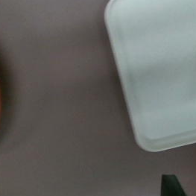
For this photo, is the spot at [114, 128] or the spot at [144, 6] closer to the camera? the spot at [144, 6]
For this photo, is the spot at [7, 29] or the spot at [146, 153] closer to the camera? the spot at [7, 29]
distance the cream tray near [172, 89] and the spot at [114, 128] about 115 mm
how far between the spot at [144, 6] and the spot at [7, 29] about 202 mm
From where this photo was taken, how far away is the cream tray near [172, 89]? about 457 mm
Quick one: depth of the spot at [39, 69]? about 445 mm
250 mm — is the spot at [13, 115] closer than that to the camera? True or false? false
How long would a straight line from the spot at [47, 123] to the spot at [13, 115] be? about 57 mm
